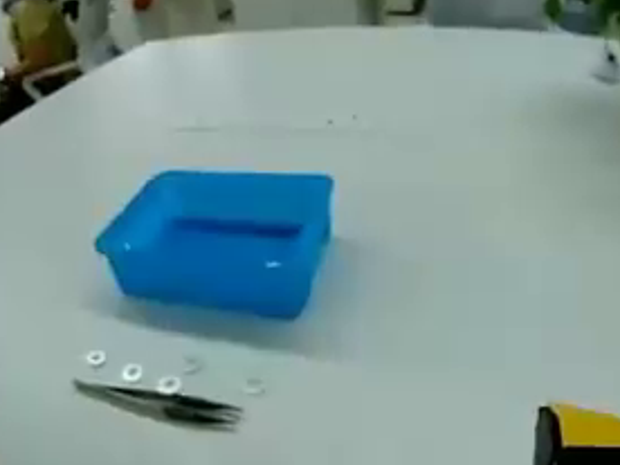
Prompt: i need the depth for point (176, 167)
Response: approximately 54.2 cm

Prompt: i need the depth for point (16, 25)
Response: approximately 157.5 cm

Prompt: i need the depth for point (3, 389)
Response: approximately 28.5 cm

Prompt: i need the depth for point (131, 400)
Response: approximately 28.3 cm

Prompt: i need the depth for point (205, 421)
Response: approximately 27.1 cm

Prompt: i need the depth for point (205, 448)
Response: approximately 25.5 cm

